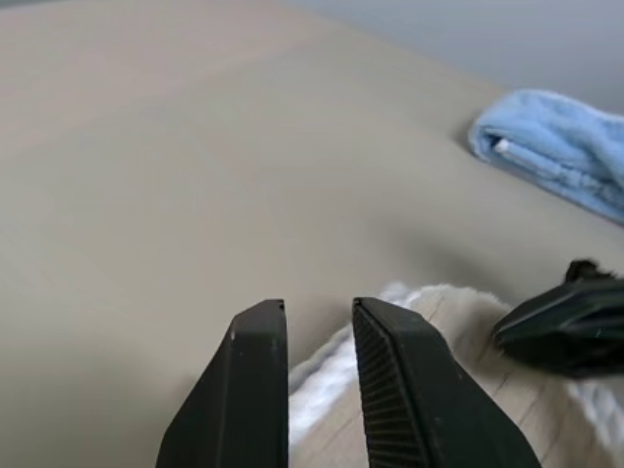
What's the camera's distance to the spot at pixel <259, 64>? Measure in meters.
About 0.48 m
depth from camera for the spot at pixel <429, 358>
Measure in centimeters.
About 7 cm
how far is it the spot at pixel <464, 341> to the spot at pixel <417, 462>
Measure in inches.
About 7 in
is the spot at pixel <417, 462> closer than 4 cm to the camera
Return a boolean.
False
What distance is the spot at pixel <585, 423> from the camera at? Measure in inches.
About 9 in
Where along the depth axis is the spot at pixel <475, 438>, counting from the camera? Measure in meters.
About 0.06 m
